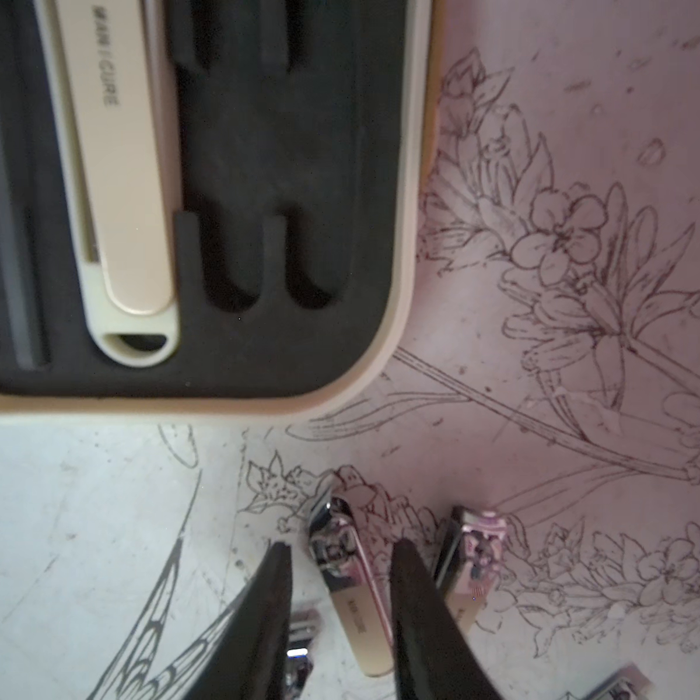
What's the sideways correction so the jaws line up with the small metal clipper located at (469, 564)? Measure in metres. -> Right: 0.033 metres
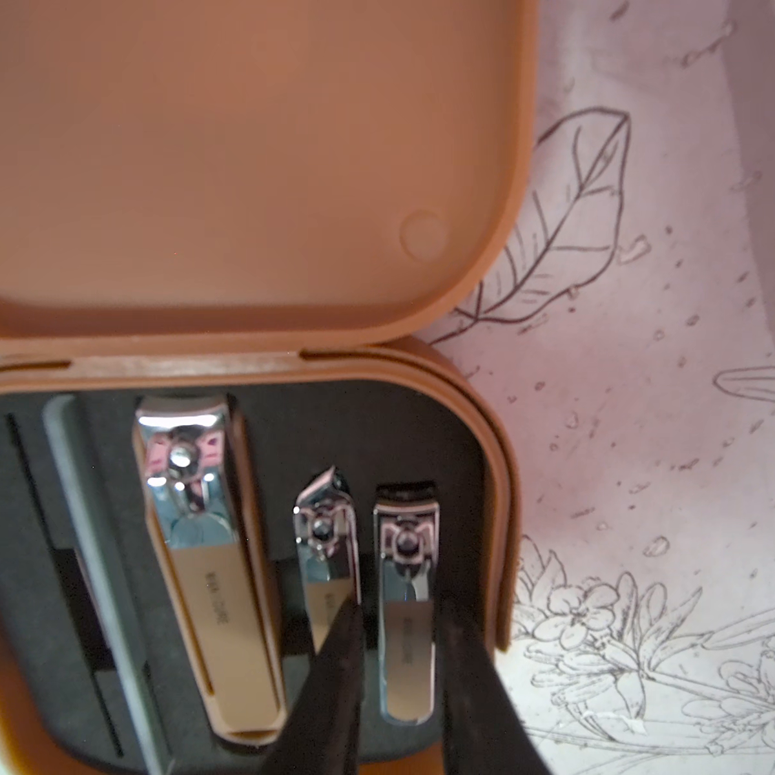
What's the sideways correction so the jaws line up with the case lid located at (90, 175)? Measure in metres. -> Left: 0.051 metres
